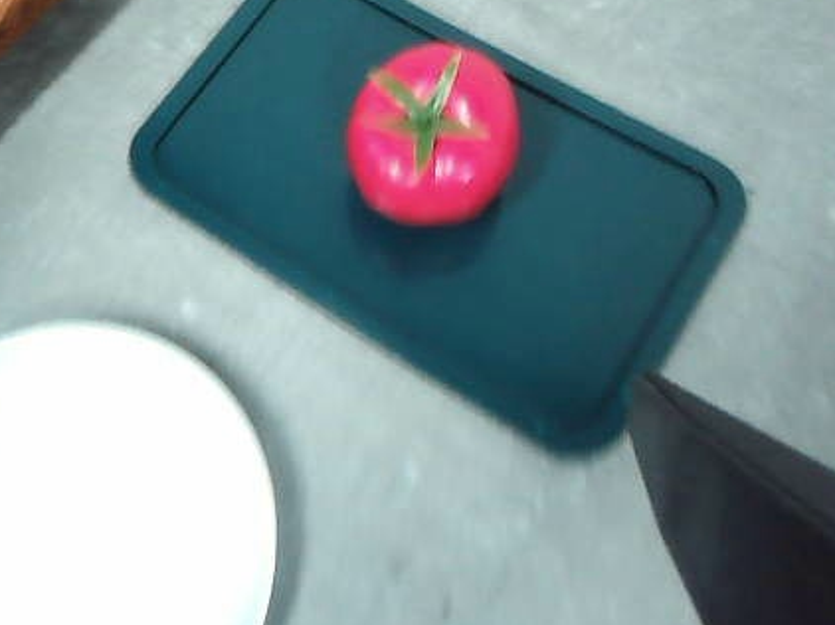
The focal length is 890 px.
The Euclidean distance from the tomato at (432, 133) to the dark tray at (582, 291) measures 4 inches.
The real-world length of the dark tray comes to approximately 10 inches.
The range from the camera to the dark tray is 16 inches.
